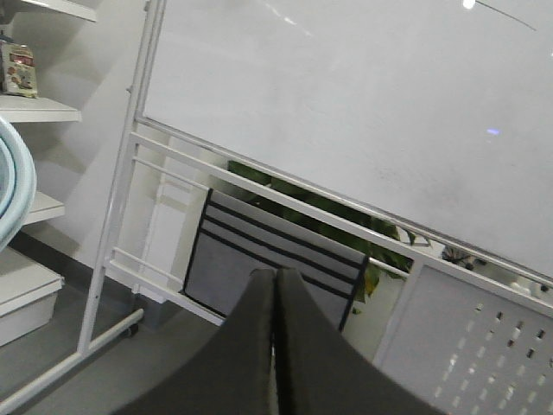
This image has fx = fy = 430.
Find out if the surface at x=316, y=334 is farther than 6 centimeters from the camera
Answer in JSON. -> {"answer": true}
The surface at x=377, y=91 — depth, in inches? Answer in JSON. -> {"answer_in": 33.0}
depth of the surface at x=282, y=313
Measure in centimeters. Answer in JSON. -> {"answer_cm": 9.3}
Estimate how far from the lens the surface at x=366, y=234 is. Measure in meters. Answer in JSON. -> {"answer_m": 0.879}
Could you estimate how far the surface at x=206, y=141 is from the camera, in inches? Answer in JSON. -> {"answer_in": 40.2}
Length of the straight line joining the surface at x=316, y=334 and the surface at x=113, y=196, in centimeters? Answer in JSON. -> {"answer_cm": 108.3}
